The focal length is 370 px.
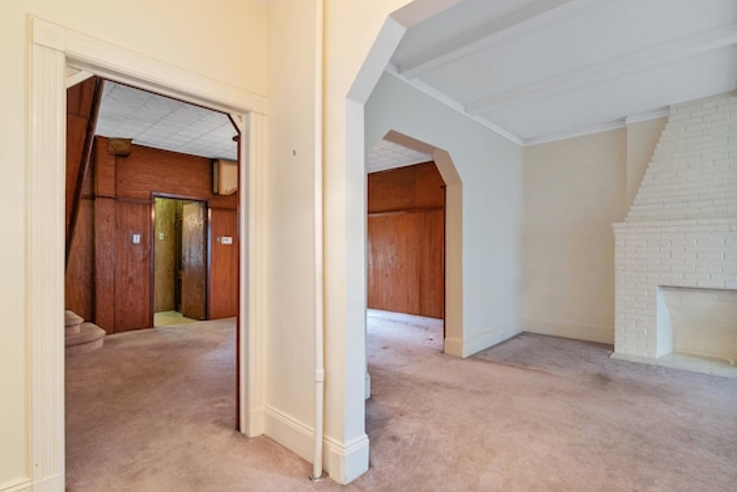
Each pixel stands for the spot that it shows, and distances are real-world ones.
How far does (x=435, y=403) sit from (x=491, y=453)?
0.78 metres

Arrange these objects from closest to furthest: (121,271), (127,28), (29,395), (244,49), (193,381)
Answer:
(29,395), (127,28), (244,49), (193,381), (121,271)

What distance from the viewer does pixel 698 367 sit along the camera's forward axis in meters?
3.67

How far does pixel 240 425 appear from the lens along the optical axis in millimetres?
2501

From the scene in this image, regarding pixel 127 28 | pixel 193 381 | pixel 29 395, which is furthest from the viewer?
pixel 193 381

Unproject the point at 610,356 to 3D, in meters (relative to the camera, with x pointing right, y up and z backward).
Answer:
(2.81, -1.28, -4.12)

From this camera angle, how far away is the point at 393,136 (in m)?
3.59

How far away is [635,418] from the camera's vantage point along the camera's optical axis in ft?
8.62

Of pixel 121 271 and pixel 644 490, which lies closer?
pixel 644 490

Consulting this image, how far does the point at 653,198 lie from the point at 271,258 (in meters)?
4.35

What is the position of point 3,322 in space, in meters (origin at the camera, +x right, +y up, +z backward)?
(-1.55, -0.33, -1.63)

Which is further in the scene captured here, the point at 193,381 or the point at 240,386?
the point at 193,381

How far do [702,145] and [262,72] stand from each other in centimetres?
455

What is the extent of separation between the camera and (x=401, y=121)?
3486 millimetres

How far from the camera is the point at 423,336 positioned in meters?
5.40

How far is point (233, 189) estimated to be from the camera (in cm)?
683

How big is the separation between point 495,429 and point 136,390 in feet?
10.0

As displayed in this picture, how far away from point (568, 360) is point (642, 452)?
6.30ft

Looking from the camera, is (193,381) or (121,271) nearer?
(193,381)

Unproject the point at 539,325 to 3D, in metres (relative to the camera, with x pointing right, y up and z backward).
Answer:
(2.53, -1.17, -5.28)

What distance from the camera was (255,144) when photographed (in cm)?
244

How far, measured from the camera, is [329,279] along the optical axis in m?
2.06

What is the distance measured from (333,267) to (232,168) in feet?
18.0
